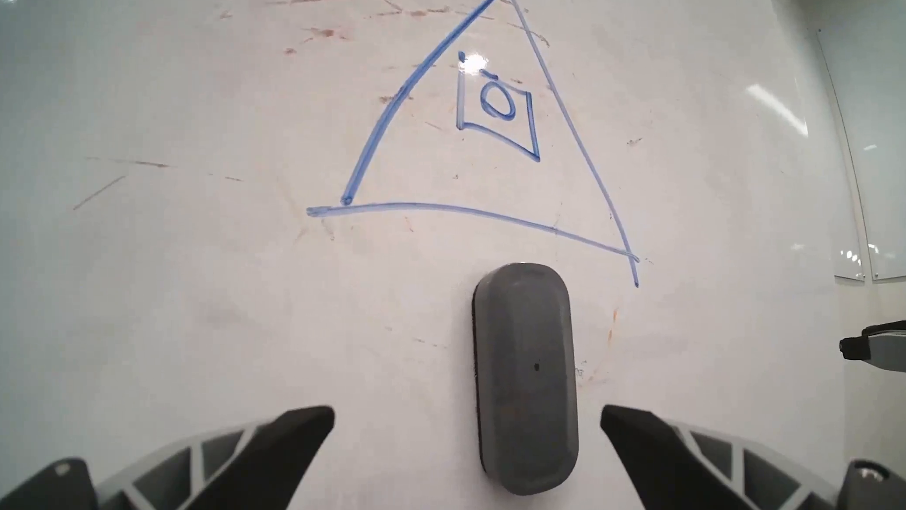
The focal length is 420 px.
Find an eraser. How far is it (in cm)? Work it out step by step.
Location: (524, 382)
Edges: (518, 263), (532, 494)
Apparent span = √((532 - 518)² + (494 - 263)²) = 231 px
Actual span ≈ 12.3 cm
Depth = focal length · actual span / apparent span = 420 · 12.3 / 231 = 22.4 cm
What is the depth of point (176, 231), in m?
0.171
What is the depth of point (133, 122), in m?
0.165
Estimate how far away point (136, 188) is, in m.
0.164
